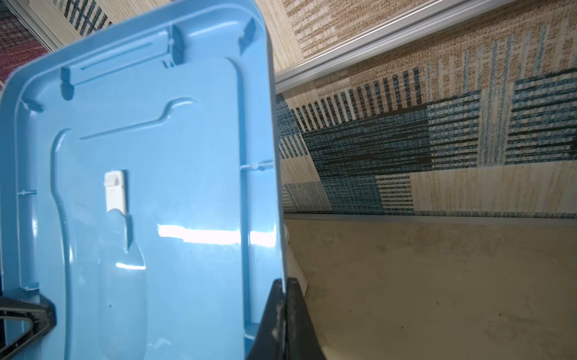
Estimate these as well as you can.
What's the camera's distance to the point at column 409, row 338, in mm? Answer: 326 millimeters
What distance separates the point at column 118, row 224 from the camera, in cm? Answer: 14.7 centimeters
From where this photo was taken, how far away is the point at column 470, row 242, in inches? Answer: 15.2 inches
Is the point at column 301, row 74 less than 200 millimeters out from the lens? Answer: nope
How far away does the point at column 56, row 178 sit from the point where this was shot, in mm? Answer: 169 millimeters
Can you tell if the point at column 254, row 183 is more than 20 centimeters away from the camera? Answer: nope
